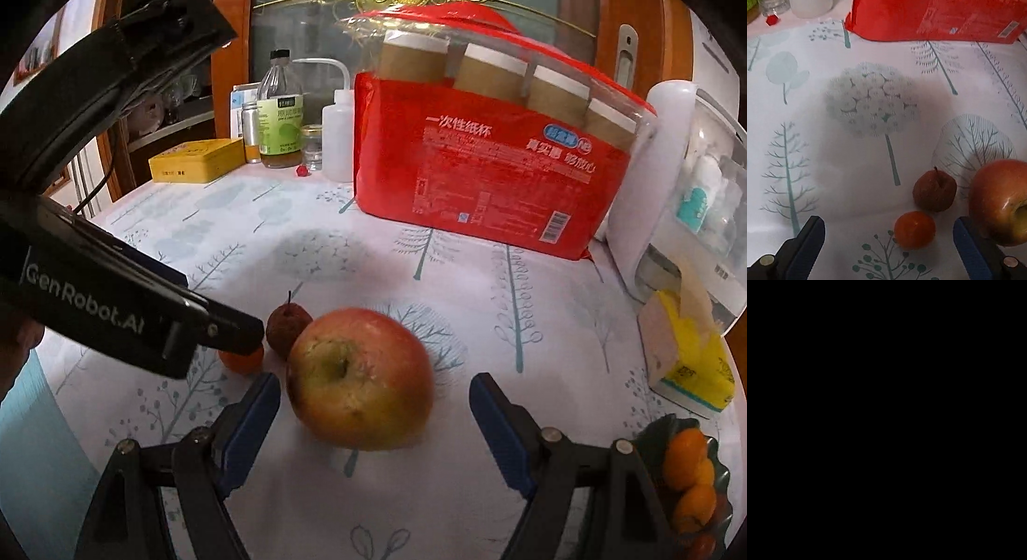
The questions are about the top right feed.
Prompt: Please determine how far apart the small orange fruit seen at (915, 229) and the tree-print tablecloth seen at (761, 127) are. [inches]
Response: It comes to 6.0 in.

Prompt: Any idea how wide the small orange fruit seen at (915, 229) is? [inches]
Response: 1.1 in or so.

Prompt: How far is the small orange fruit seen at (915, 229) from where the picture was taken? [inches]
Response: The small orange fruit seen at (915, 229) sits about 4.8 in away.

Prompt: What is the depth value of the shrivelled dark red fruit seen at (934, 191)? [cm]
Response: It's about 13.3 cm away.

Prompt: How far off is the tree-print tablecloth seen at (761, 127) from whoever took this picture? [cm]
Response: About 15.6 cm from the camera.

